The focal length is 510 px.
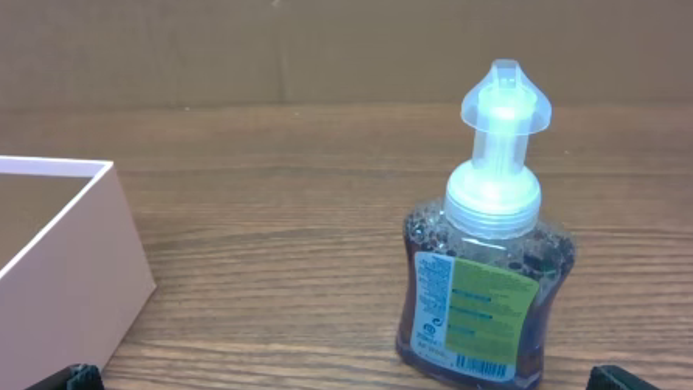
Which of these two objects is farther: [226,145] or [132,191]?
[226,145]

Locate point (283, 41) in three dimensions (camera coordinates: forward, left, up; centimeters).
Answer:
(58.1, 7.2, 17.6)

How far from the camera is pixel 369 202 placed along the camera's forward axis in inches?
17.42

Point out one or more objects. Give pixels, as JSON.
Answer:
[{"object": "clear pump bottle", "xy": [487, 283]}]

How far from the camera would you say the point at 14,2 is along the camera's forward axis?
1.862 ft

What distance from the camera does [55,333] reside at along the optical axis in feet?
0.834

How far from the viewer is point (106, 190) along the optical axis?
0.964 feet

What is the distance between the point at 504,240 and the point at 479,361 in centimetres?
7.7

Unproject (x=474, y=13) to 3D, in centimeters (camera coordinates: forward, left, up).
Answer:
(55.7, -13.9, 19.8)

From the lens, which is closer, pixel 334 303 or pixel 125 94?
pixel 334 303

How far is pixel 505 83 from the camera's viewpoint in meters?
0.211

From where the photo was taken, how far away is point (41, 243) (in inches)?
9.51

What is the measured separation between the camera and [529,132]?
0.212 m

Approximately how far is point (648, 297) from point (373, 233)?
197 mm

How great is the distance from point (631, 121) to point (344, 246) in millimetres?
372

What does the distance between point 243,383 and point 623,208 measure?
335 mm

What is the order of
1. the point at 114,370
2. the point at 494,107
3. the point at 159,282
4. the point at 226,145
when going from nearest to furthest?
the point at 494,107, the point at 114,370, the point at 159,282, the point at 226,145

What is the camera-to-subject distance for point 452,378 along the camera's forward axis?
280 mm
